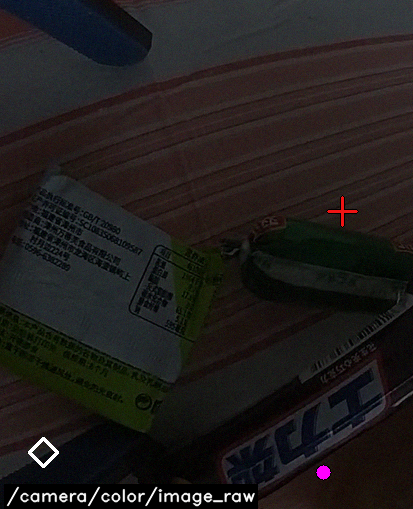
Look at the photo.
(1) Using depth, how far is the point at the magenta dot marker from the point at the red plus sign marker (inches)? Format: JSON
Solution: {"answer_in": 3.5}
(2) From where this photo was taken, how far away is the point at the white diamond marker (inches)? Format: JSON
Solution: {"answer_in": 4.4}
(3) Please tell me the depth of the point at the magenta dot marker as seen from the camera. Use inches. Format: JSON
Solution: {"answer_in": 5.0}
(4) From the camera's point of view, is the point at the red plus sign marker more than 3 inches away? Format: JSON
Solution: {"answer": true}
